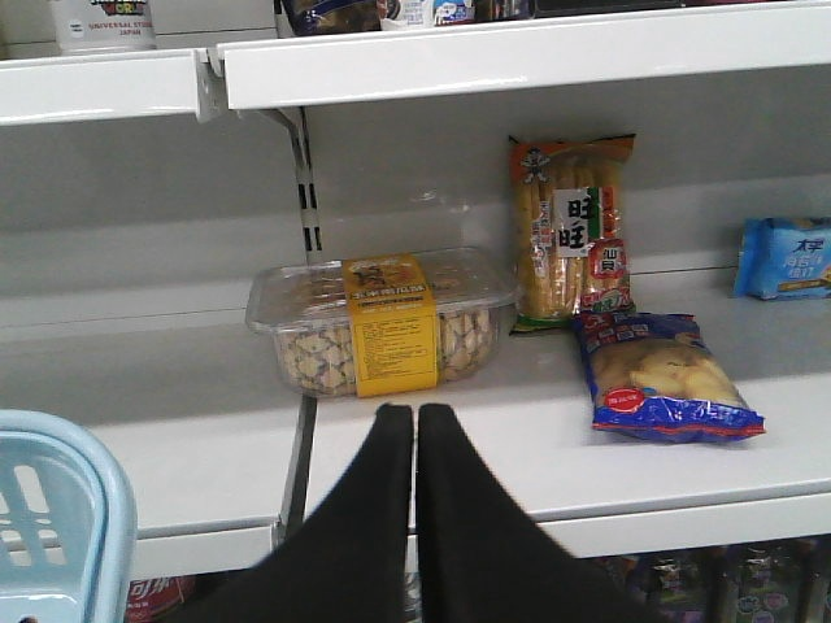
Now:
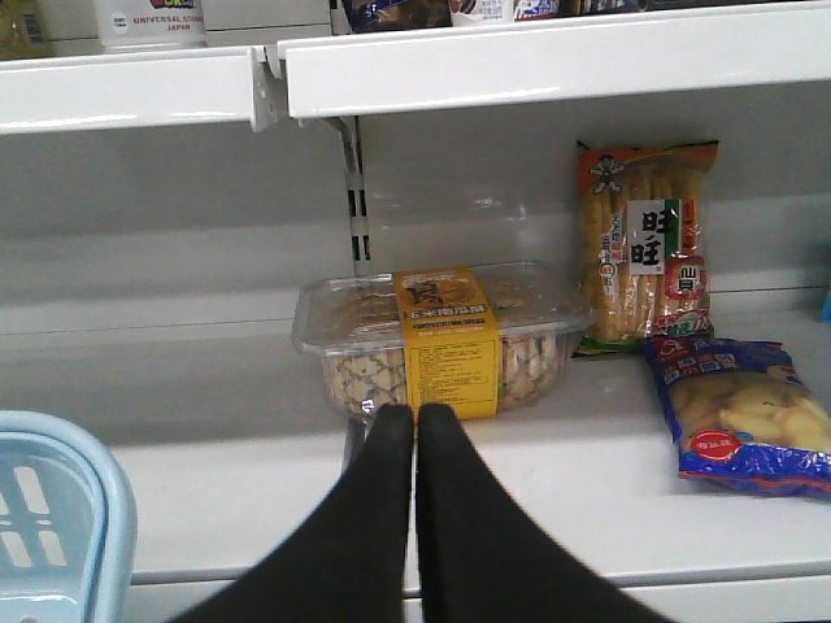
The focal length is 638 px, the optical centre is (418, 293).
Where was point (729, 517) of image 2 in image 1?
[634, 460]
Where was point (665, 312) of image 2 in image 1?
[590, 290]
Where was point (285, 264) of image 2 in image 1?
[238, 255]
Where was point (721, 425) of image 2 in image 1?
[630, 383]
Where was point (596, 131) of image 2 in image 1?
[526, 127]
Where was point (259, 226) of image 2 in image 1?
[212, 220]
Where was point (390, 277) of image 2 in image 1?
[339, 263]
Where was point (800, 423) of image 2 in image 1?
[699, 380]
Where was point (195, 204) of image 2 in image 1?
[150, 199]
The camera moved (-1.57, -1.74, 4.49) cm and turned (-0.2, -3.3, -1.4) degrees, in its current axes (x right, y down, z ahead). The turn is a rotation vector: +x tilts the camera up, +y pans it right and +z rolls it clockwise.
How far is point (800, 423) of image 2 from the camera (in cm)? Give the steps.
In image 1: (699, 380)
Lens distortion: small
Without the rotation = (699, 380) rotated by (0.2, 3.3, 1.4) degrees = (742, 388)
Shift in x = 742 − 800 = -58 px
Pixels from centre = 742 − 418 = 324 px
Depth = (focal length × move right − pixels from centre × move ahead) / shift = (638 × (-1.57) − 324 × 4.49) / (-58) = (-1001.66 − 1454.76) / (-58) = -2456.42 / (-58) = 42.4 cm
